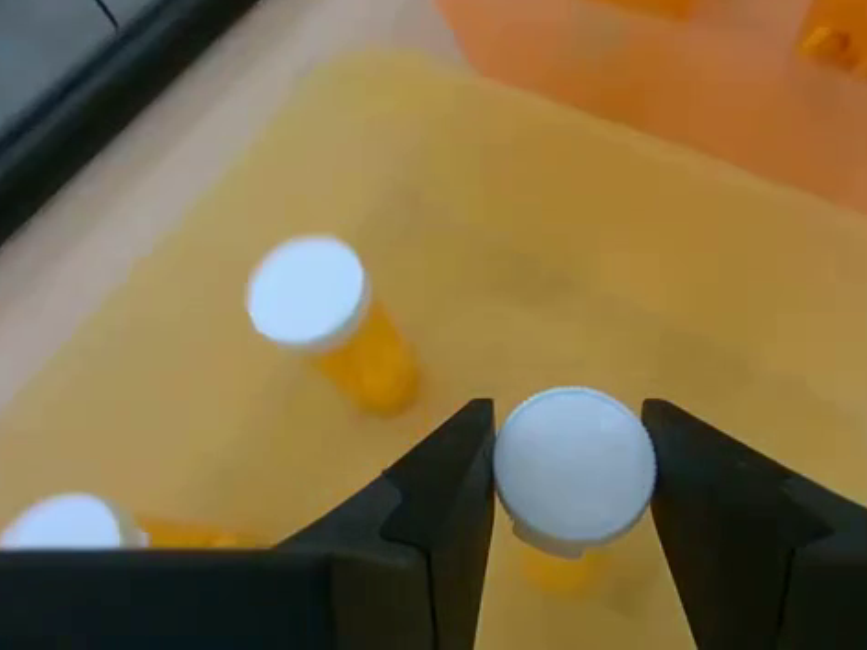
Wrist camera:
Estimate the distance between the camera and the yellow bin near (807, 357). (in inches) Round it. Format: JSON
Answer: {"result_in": 7}
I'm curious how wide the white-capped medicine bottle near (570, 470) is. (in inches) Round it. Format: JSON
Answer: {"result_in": 1}
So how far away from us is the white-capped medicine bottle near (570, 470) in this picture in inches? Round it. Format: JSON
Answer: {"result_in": 4}
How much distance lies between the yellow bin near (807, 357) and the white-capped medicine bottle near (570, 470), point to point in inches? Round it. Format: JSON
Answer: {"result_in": 5}
